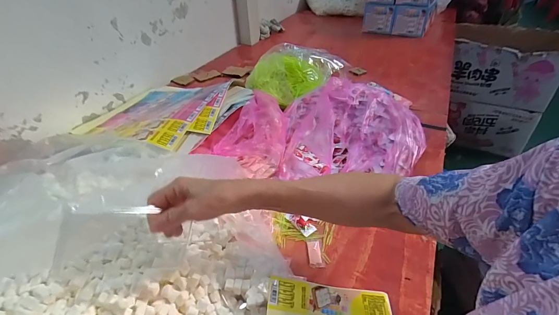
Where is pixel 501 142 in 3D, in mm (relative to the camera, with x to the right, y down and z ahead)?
(1273, -88, 1678)

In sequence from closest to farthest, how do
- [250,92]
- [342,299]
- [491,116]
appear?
[342,299], [250,92], [491,116]

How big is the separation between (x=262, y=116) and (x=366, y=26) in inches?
45.59

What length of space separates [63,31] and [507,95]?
197.6 centimetres

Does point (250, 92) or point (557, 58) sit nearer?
point (250, 92)

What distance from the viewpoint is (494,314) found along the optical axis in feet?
0.845

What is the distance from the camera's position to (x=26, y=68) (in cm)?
70.4

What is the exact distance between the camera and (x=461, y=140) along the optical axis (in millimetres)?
1775

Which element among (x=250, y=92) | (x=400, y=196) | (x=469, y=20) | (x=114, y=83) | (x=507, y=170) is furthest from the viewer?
(x=469, y=20)

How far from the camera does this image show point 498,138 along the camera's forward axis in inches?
65.82

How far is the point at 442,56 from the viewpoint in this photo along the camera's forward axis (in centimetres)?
122.9

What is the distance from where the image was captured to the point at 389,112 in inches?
26.76

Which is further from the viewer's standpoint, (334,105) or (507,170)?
(334,105)

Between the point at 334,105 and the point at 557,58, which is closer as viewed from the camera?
the point at 334,105

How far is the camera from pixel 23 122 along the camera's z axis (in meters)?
0.719

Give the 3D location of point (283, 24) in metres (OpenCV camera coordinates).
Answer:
(0.025, -0.748, 1.646)

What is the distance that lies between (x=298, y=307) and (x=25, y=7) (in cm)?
85.6

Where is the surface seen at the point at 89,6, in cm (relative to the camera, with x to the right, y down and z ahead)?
(-51.3, -40.9, 79.4)

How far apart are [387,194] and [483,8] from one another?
2285 millimetres

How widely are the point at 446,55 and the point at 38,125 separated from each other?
1446 mm

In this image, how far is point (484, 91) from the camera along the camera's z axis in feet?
5.307

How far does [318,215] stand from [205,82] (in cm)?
83.0

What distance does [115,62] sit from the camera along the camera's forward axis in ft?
2.939
